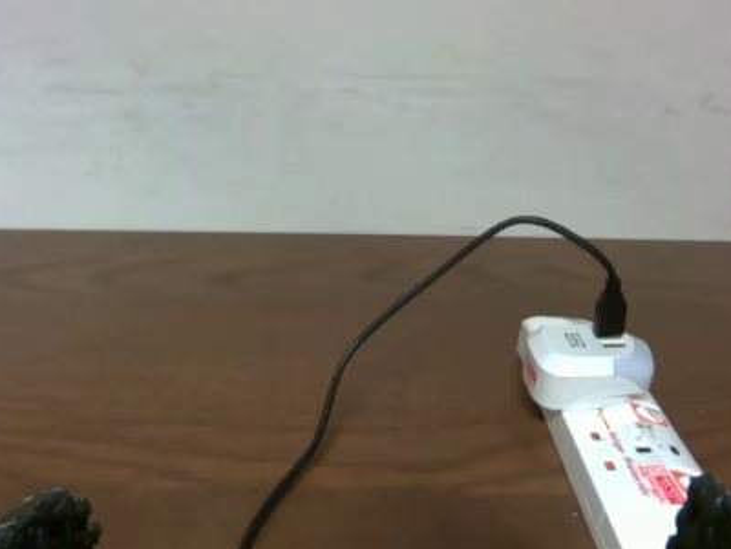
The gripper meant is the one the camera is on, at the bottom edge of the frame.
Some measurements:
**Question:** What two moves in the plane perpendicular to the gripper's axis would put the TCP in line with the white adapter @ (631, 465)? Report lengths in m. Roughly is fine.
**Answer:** Move 0.13 metres right and 0.11 metres down.

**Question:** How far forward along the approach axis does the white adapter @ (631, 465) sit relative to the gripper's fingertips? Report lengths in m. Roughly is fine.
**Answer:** Roughly 0.17 metres.

